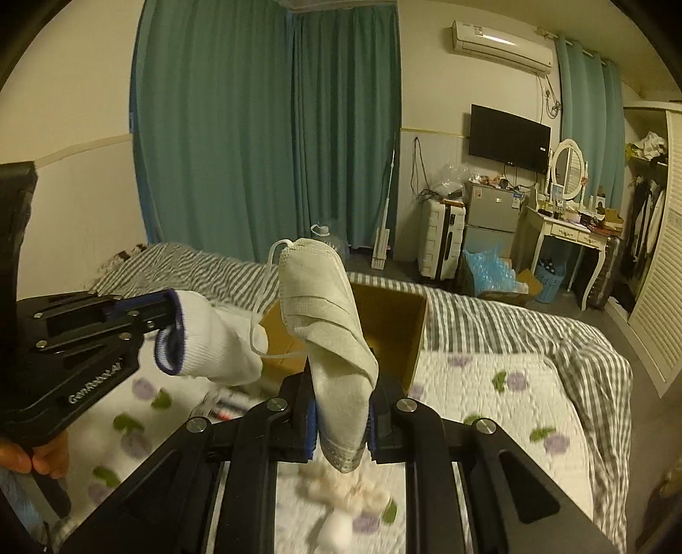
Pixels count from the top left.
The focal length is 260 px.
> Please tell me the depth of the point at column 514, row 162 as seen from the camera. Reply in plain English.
In camera coordinates, the point at column 514, row 162 has a depth of 156.3 cm.
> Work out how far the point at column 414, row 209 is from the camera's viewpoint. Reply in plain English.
The camera depth at the point at column 414, row 209 is 205.4 cm.
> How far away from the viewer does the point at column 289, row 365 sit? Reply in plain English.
The point at column 289, row 365 lies at roughly 31.6 cm from the camera.
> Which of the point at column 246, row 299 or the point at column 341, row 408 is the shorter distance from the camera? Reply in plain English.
Between the point at column 246, row 299 and the point at column 341, row 408, the lens is nearest to the point at column 341, row 408.
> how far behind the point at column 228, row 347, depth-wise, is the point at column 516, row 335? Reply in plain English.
From the camera, the point at column 516, row 335 is more distant than the point at column 228, row 347 by 28.8 cm.
